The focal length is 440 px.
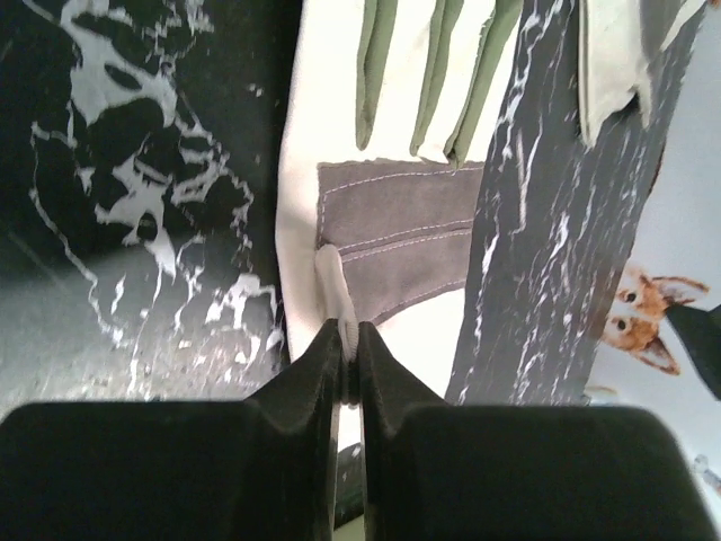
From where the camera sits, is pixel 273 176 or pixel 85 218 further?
pixel 273 176

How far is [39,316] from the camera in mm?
125

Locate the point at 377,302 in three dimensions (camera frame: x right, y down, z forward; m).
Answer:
(0.012, 0.013, 0.212)

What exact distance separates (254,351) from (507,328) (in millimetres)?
254

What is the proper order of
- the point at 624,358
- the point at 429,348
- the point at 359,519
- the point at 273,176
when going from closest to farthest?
the point at 273,176, the point at 429,348, the point at 359,519, the point at 624,358

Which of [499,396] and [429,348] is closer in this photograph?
[429,348]

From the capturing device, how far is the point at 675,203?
593mm

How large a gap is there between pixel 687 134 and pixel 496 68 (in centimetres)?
51.5

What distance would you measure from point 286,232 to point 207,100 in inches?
2.13

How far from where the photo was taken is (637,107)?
0.416m

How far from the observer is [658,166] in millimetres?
589

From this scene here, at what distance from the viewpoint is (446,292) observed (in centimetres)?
25.5

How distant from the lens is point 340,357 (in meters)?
0.123

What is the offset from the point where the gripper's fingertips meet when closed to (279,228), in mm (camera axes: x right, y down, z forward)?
(-27, -36, 20)

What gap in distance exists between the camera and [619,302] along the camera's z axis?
0.671 metres

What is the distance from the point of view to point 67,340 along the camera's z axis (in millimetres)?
132

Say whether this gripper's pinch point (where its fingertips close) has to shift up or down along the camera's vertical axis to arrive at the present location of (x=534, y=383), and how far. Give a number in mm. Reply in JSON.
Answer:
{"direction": "down", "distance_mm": 101}

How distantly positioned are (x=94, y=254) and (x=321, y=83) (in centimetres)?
9.3

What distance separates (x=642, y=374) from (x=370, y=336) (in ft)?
2.349

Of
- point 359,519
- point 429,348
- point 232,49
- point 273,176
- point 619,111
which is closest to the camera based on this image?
point 232,49

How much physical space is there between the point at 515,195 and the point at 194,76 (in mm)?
234

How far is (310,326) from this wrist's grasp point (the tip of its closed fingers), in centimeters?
4.8

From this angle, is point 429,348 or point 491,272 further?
point 491,272

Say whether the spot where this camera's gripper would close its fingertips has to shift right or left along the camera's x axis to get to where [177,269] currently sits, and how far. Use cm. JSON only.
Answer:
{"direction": "left", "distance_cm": 5.8}

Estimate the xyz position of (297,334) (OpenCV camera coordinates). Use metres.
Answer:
(-0.023, 0.026, 0.191)

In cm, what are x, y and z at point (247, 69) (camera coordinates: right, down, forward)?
(-3.4, -6.7, 14.3)

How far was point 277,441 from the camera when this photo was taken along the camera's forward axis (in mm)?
44
